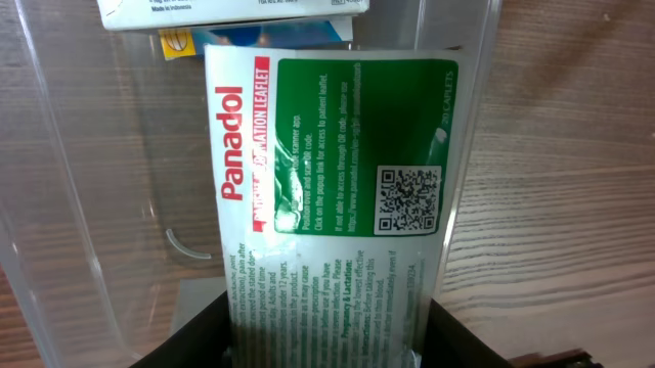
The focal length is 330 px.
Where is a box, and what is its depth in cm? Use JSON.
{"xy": [146, 15], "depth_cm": 9.5}
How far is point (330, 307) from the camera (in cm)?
6.8
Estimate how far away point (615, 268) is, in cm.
31.9
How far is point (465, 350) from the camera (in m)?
0.06
